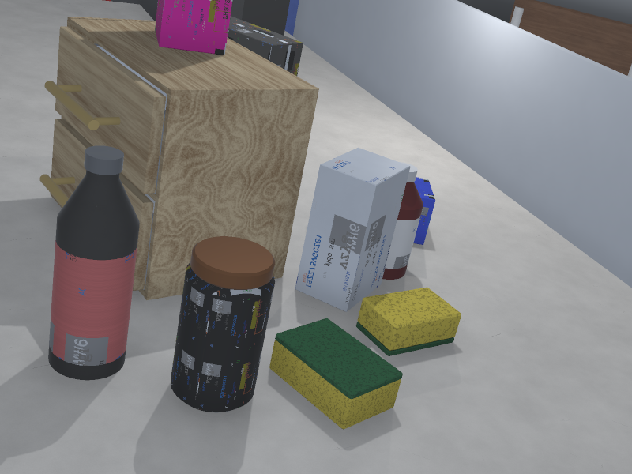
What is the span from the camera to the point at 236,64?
88.6 centimetres

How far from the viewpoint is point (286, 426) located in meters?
0.71

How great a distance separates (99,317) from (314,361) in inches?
7.41

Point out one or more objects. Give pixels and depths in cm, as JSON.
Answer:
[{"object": "jar", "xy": [222, 323], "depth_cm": 66.3}, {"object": "bottle", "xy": [93, 272], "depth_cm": 67.0}, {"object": "sponge", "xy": [335, 372], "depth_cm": 72.7}]

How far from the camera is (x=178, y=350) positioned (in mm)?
696

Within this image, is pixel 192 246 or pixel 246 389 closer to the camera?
pixel 246 389

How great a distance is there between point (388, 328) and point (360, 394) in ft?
0.44

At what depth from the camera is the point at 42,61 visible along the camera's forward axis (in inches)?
60.19

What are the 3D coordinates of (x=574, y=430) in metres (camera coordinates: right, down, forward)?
(0.243, 0.182, 0.785)

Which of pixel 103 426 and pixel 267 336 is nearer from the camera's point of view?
pixel 103 426

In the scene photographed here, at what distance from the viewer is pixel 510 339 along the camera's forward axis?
3.016 feet

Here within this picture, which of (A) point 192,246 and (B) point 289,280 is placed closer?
(A) point 192,246

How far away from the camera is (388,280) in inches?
39.04

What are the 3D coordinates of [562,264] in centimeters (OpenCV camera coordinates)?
(33.5, 3.7, 113.5)

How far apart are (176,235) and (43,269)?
0.15 m

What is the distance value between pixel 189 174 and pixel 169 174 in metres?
0.02

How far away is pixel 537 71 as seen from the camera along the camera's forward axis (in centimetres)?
133.1

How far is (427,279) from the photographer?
3.331 feet
